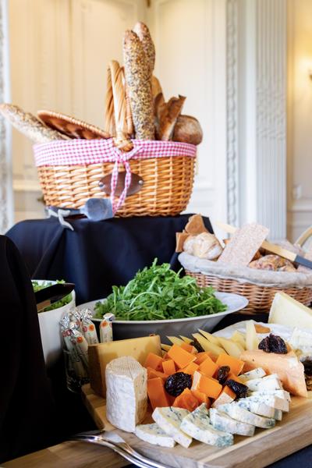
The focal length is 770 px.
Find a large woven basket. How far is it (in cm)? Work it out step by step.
Location: (90, 171)
Edge pixels: (37, 169), (192, 180)
Apparent size = sqrt((192 - 37)^2 + (180 - 169)^2) = 155 px
Real size ≈ 42.7 cm
Distance from the camera = focal length * real size / apparent size = 770 * 42.7 / 155 = 212.1 cm
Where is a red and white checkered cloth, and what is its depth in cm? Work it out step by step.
Location: (107, 154)
Edge pixels: (35, 156), (194, 156)
Apparent size = 194 - 35 = 159 px
Real size ≈ 42.6 cm
Distance from the camera = focal length * real size / apparent size = 770 * 42.6 / 159 = 206.3 cm
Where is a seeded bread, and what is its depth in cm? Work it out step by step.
Location: (138, 86)
Edge pixels: (129, 30), (146, 139)
Apparent size = sqrt((146 - 129)^2 + (139 - 30)^2) = 110 px
Real size ≈ 29.4 cm
Distance from the camera = focal length * real size / apparent size = 770 * 29.4 / 110 = 205.8 cm
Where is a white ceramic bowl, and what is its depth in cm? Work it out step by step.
Location: (173, 324)
Edge pixels: (93, 320), (245, 306)
Apparent size = sqrt((245 - 93)^2 + (320 - 306)^2) = 153 px
Real size ≈ 33.0 cm
Distance from the camera = focal length * real size / apparent size = 770 * 33.0 / 153 = 166.1 cm
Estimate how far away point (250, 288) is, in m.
1.94
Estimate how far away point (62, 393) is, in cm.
150.7
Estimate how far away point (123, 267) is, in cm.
209.1
